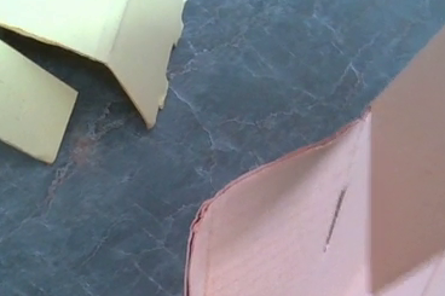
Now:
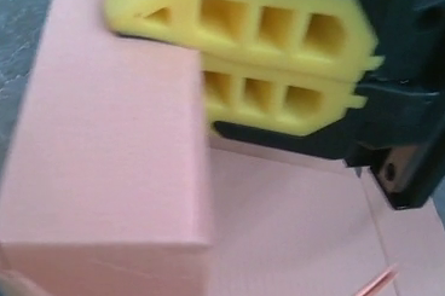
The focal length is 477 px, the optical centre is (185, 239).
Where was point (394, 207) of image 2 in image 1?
moved
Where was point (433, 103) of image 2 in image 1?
out of view
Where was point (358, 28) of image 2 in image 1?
out of view
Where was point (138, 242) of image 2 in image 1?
moved
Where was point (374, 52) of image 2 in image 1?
out of view
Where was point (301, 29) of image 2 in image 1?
out of view
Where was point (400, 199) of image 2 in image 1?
moved
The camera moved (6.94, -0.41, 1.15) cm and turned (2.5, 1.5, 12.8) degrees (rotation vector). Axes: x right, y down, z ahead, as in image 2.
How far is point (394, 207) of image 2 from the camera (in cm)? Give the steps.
Same point in image 1: it moved, so can't triangulate
Depth ≈ 16.1 cm
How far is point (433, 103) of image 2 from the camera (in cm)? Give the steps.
Same point in image 1: out of view, so can't triangulate
Depth ≈ 11.9 cm
